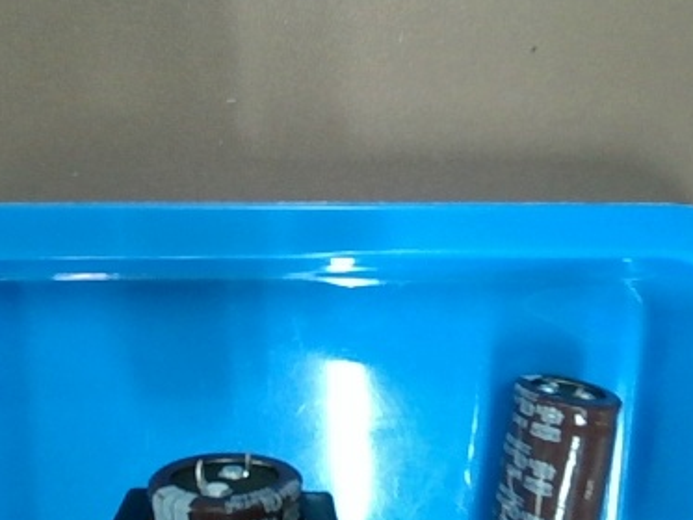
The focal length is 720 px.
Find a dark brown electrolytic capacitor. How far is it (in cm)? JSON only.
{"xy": [558, 446], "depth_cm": 20.3}
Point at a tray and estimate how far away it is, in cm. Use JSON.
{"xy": [13, 359], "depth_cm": 21.8}
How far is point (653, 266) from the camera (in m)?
0.20
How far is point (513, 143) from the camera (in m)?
0.21
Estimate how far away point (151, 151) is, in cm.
21.0
